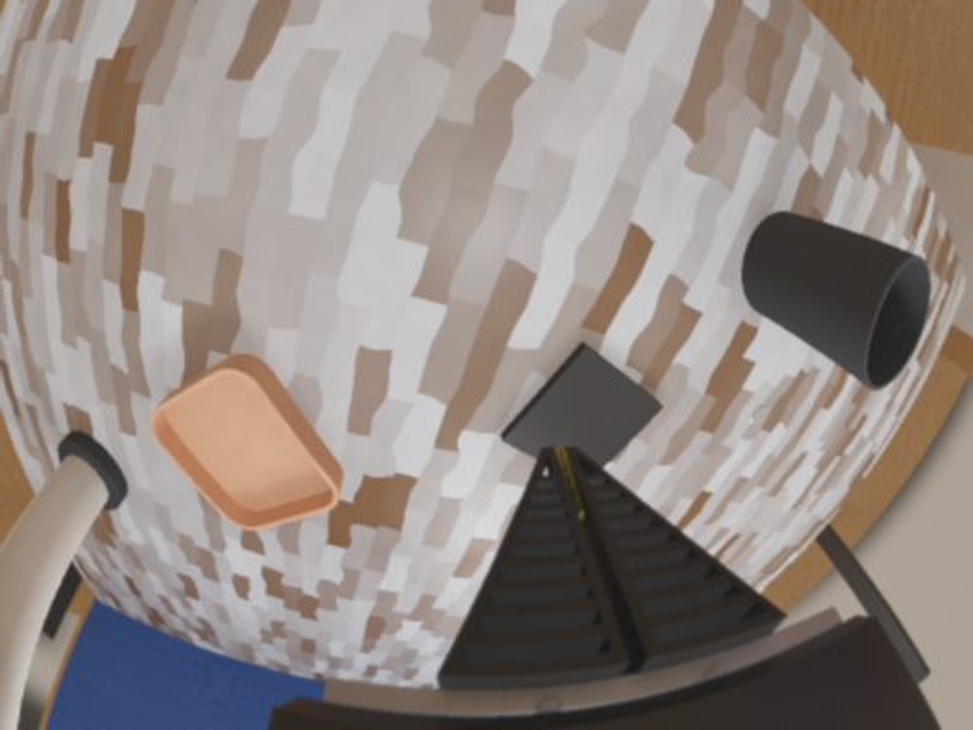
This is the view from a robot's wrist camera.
Given the gripper's current pointing direction, how far ahead of the fingertips is the tile at (584, 409), in millimeters?
=> 110
Which way to the spot at (783, 257) from the tool tip, left or right?
=> right
From the camera's perspective on the wrist, up or down to point at the tray at (248, 445)?
=> down
how do i move the hand so it points straight at the spot at (728, 217), left/right and up/down
I need it in millimeters.
=> right 135 / up 87
Is the tray at (248, 445) positioned to the left or right of the gripper in this frame?
=> left
What forward advance puts the fingertips level with the tray at (248, 445), in millimeters?
=> 97
can u tell if the mug at (839, 293) is left or right of gripper
=> right
What translation, sideways and vertical only, points the jaws at the spot at (78, 434), in millimeters?
=> left 406 / down 66
